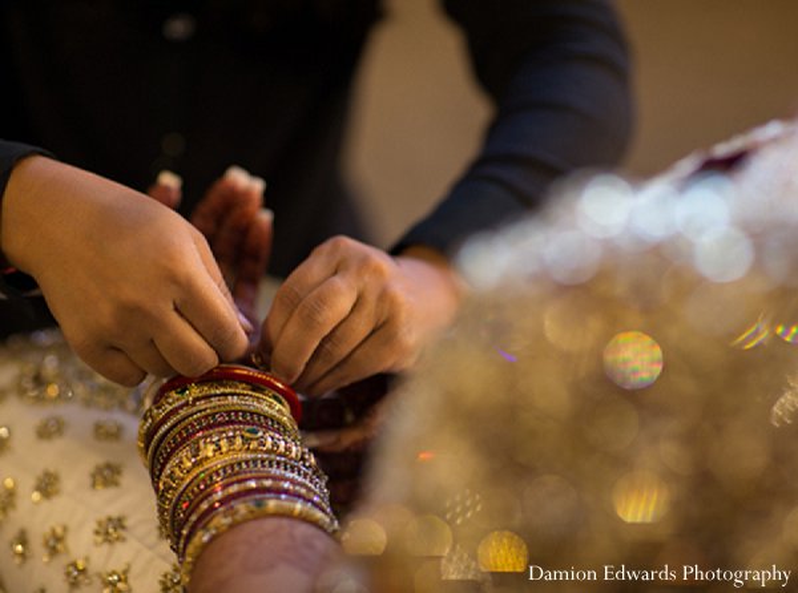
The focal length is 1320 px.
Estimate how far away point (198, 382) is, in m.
0.594
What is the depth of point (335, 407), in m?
0.675
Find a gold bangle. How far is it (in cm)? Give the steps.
Position in the image: (224, 470)
Opposite edges: (157, 491), (317, 468)
Size in the image = sqrt((317 - 157)^2 + (491 - 468)^2) = 162 px
Actual size ≈ 6.8 cm
Depth = focal length * actual size / size in the image = 1320 * 6.8 / 162 = 55.4 cm
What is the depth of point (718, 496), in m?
0.480
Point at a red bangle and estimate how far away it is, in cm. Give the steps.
Position in the image: (241, 378)
Opposite edges: (164, 383), (295, 392)
Size in the image = sqrt((295 - 164)^2 + (392 - 383)^2) = 131 px
Actual size ≈ 6.0 cm
Depth = focal length * actual size / size in the image = 1320 * 6.0 / 131 = 60.5 cm
